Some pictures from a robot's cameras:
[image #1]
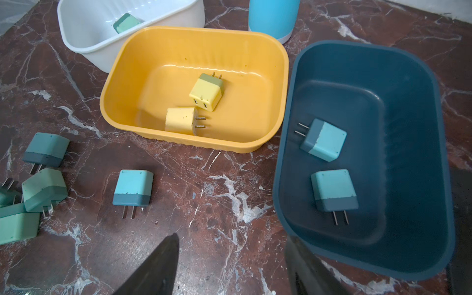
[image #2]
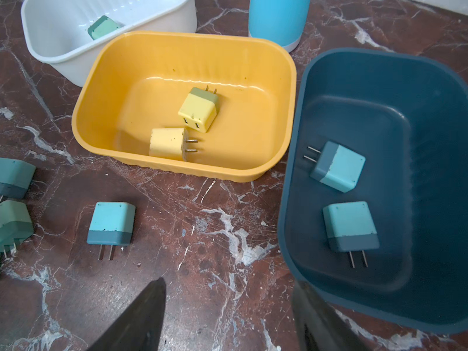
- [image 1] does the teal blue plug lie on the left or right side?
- left
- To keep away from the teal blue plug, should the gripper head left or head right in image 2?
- right
